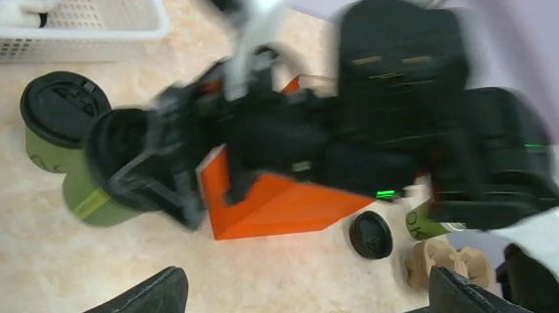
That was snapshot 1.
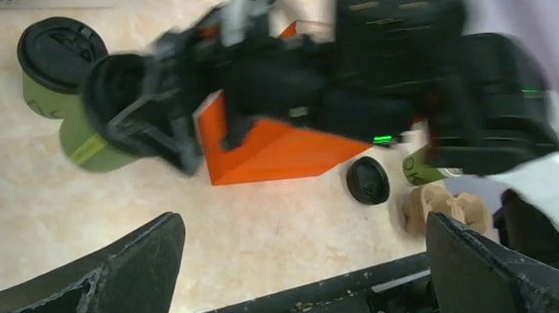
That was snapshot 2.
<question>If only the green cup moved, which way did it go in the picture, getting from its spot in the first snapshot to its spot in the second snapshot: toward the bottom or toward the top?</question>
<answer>toward the top</answer>
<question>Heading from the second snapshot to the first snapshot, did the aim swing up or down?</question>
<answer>up</answer>
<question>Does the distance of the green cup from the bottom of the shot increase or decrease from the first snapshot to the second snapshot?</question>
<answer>increase</answer>
